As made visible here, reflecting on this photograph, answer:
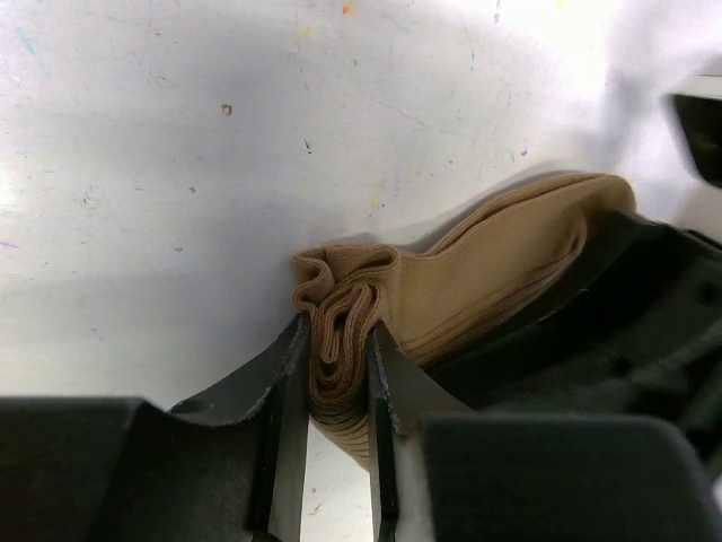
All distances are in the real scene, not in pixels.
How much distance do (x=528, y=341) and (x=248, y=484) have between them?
0.457 ft

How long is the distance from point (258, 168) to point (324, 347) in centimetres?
5.7

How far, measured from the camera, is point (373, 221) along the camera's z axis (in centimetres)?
15.6

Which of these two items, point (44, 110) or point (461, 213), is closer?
point (44, 110)

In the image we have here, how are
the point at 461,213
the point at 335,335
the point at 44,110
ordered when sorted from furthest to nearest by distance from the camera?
the point at 461,213 > the point at 335,335 > the point at 44,110

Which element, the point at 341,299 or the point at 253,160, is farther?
the point at 341,299

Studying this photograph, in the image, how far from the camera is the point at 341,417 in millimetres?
140

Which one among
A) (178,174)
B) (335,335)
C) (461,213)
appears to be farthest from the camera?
(461,213)

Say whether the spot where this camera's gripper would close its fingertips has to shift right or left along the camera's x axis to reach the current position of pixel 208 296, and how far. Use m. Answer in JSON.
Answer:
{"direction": "left", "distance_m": 0.040}

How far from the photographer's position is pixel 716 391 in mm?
135

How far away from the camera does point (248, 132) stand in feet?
0.393

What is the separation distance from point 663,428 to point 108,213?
0.118 m

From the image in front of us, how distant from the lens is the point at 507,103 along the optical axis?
6.53 inches

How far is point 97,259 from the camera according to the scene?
4.44 inches

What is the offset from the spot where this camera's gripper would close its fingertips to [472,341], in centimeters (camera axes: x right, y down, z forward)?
(5.5, 1.2, 4.2)

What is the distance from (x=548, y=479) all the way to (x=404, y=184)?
0.436 ft

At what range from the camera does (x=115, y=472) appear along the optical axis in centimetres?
3.7

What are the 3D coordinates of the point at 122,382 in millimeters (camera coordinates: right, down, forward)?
(-70, 32, 130)

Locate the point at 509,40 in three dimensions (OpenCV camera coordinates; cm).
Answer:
(5.3, -8.2, 15.4)

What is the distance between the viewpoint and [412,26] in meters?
0.133

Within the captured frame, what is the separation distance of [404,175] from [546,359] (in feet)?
0.305

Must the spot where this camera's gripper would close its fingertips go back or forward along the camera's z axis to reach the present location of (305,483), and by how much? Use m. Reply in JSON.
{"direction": "forward", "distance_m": 0.046}

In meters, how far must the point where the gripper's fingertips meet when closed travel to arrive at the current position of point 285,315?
0.020

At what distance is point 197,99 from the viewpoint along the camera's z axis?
11.0 cm

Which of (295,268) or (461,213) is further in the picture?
(461,213)

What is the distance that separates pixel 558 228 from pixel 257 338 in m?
0.138

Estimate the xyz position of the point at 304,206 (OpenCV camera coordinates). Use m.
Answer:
(-0.017, -0.021, 0.138)
